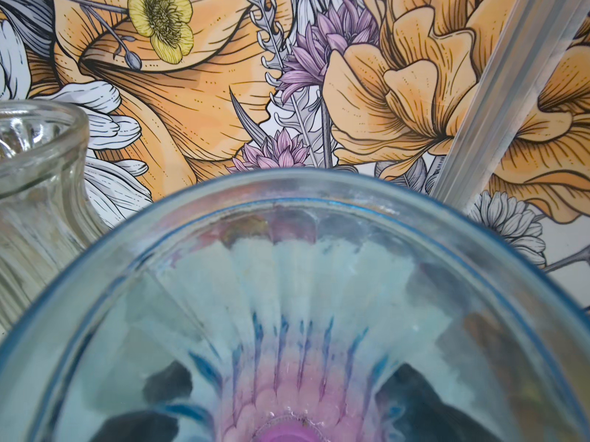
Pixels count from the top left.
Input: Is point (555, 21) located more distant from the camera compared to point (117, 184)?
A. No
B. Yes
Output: A
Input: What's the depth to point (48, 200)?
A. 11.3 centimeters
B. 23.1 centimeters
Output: A
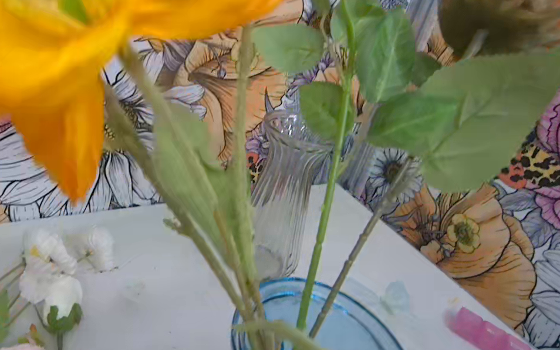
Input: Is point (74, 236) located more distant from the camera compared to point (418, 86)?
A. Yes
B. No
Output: A
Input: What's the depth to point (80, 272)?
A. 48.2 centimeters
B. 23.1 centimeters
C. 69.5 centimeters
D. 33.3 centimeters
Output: A
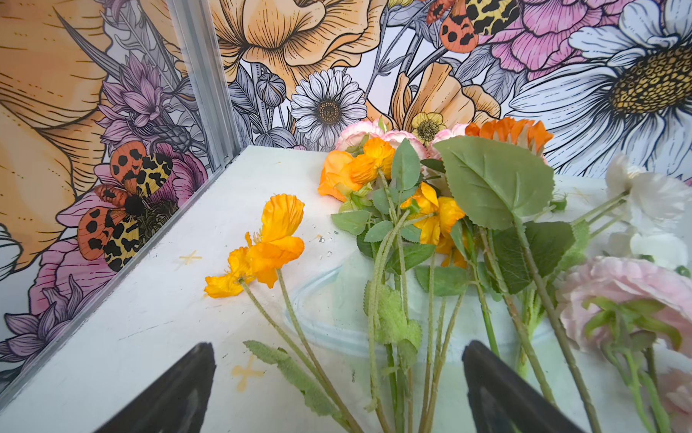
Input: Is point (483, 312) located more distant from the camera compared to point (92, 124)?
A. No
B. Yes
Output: A
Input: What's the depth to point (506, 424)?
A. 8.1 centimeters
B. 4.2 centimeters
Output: A
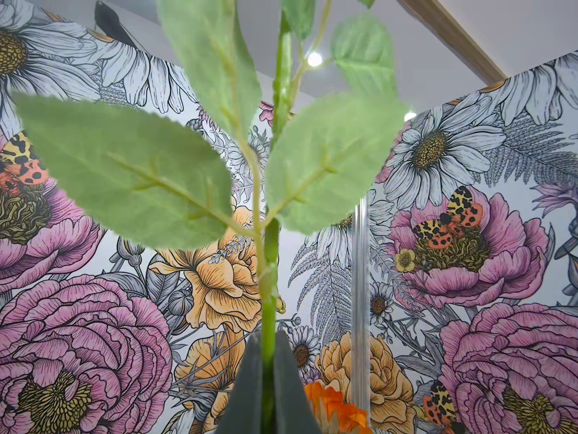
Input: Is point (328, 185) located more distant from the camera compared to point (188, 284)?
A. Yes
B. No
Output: B
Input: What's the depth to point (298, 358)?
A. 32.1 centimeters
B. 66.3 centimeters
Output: B
